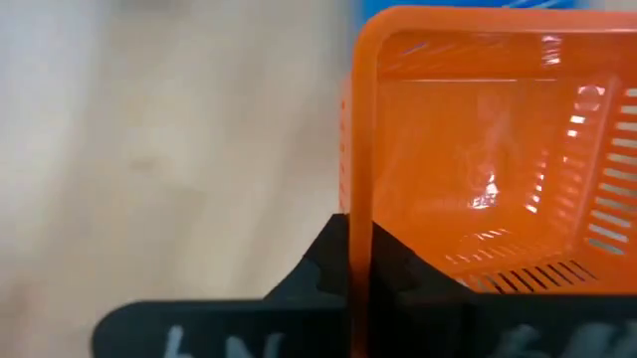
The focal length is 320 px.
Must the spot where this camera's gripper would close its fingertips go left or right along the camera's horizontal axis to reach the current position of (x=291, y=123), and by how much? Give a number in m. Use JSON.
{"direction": "left", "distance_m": 0.029}

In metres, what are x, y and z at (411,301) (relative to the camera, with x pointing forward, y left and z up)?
(0.055, -0.016, -0.021)

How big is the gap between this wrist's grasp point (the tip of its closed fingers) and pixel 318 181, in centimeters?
12.7

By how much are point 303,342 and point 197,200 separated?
0.708 feet

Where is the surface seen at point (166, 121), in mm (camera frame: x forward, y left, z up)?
(219, 103, 39)

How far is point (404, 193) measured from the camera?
177mm

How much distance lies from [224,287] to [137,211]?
0.086 m

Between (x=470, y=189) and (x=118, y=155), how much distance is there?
9.06 inches

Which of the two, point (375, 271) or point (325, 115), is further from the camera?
point (325, 115)

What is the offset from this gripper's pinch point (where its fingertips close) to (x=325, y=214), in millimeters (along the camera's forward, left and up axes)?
(132, 4, -8)

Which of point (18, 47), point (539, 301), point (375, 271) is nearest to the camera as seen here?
point (539, 301)

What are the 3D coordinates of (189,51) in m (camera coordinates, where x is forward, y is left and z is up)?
(0.211, 0.084, 0.084)

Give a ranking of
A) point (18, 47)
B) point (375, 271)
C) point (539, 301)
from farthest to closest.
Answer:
point (18, 47) → point (375, 271) → point (539, 301)

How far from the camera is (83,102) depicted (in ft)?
0.699

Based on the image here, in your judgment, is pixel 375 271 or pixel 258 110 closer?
pixel 375 271

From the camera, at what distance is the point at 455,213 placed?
18.5 cm

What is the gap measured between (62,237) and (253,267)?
0.461 feet

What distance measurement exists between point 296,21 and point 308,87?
0.140 feet

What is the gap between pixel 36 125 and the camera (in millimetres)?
214

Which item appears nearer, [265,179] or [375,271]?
[375,271]

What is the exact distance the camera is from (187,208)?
23.4 cm

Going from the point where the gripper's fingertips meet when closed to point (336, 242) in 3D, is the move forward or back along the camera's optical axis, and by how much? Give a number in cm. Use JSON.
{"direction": "back", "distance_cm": 2.7}

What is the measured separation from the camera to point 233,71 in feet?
0.706

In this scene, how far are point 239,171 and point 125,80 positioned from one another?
0.095 meters

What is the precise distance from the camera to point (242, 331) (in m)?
0.034

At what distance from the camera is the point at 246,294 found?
0.826 ft

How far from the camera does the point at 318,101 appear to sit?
22.3 centimetres
